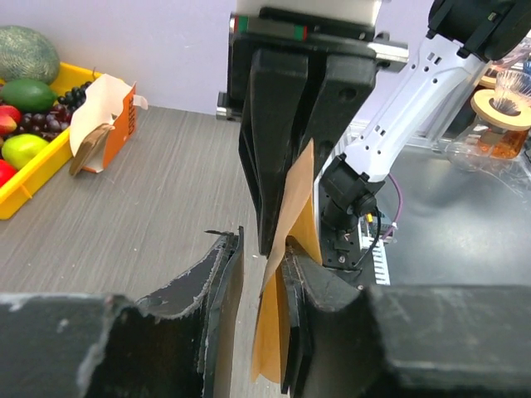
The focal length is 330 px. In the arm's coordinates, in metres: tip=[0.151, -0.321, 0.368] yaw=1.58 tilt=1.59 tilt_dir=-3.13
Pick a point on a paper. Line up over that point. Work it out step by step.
Paper: at (297, 230)
Going straight down, the gripper lands at: (238, 392)
Gap right in the image: about 0.015 m
Gap up in the image: about -0.005 m, after correcting for the viewing angle (in raw pixels, the point is above the landing spot)
Image right, in the arm's axes = (cos(yaw), sin(yaw)) = (cos(1.58), sin(1.58)) = (-0.009, 1.000)
Image up, in the arm's axes = (-sin(yaw), cos(yaw)) = (-1.000, -0.009)
Move = gap right * image right + gap up * image up = 0.015 * (-0.009, 1.000) + (-0.005) * (-1.000, -0.009) = (0.005, 0.015) m
Goal = tip + move = (0.151, -0.321) + (0.005, 0.015) = (0.156, -0.306) m
Distance to move = sqrt(0.005^2 + 0.015^2) = 0.016 m
Lined up before moving (within 0.02 m)? 0.016 < 0.02, so yes
